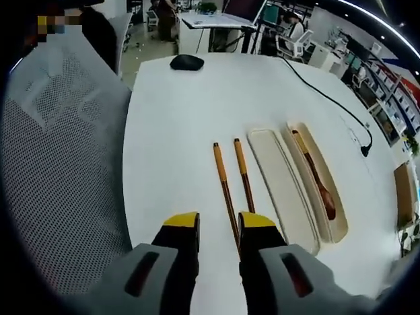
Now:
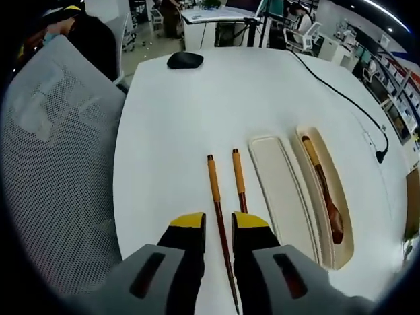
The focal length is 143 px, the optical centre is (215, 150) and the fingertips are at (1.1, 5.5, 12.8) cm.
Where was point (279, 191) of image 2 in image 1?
[276, 174]
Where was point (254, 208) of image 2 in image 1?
[256, 188]
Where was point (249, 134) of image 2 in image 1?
[247, 127]
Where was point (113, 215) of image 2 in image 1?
[121, 208]
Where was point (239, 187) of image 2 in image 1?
[241, 169]
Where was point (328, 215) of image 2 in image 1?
[321, 196]
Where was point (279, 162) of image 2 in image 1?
[274, 150]
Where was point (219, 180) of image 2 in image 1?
[224, 163]
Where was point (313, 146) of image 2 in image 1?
[302, 138]
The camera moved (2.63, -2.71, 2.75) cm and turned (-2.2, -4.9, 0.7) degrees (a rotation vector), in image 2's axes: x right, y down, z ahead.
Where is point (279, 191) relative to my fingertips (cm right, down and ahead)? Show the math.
Match in image 1: (276, 174)
Lens distortion: too large to triangulate
Depth by eye ≈ 17.4 cm
Right of the camera ≈ 8.6 cm
Down from the camera ≈ 5.5 cm
From the fingertips = (right, down, depth) - fingertips = (8.6, 5.5, 17.4) - (1.1, 5.5, 12.8) = (7.5, 0.0, 4.6) cm
If I closed now, would that point be between the fingertips? no
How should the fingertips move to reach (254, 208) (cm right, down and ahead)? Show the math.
Match in image 1: (256, 188)
Lens distortion: too large to triangulate
Depth by eye ≈ 16.4 cm
Right of the camera ≈ 4.9 cm
Down from the camera ≈ 7.3 cm
From the fingertips = (right, down, depth) - fingertips = (4.9, 7.3, 16.4) - (1.1, 5.5, 12.8) = (3.8, 1.8, 3.6) cm
If I closed now, would that point be between the fingertips? no
